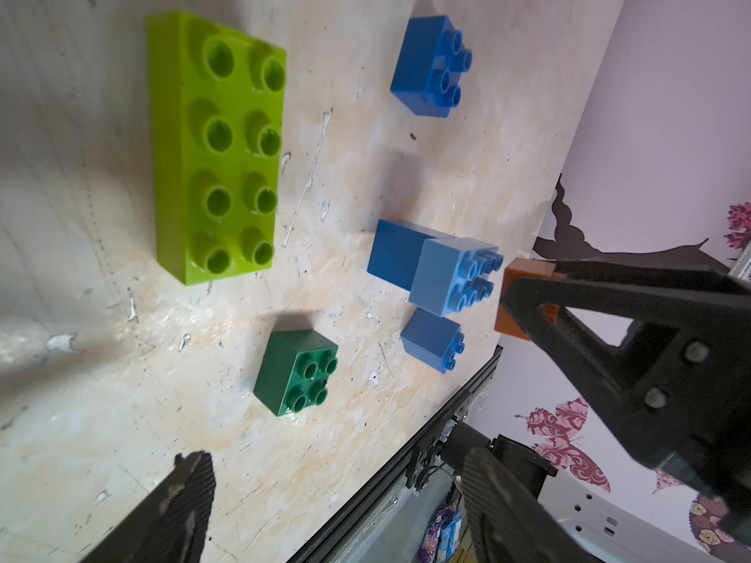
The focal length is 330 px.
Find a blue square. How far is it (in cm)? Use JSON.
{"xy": [434, 60], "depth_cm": 15.2}
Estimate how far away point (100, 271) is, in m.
0.095
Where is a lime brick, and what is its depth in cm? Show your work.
Location: (217, 72)
Edges: (153, 149), (281, 143)
Size in pixels = √((281 - 153)² + (149 - 143)²) = 128 px
Physical size ≈ 3.5 cm
Distance from the camera = focal length × physical size / size in pixels = 330 × 3.5 / 128 = 9.0 cm
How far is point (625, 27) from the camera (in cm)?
54.7
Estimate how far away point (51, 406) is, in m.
0.097
